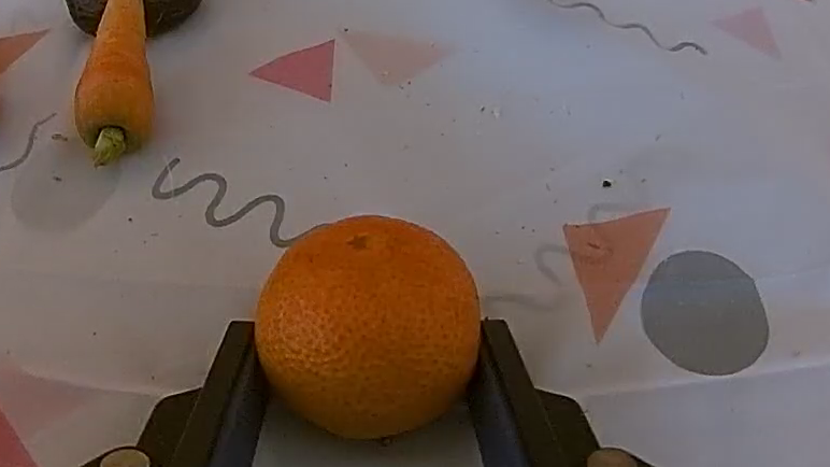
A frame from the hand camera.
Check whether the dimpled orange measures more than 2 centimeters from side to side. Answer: yes
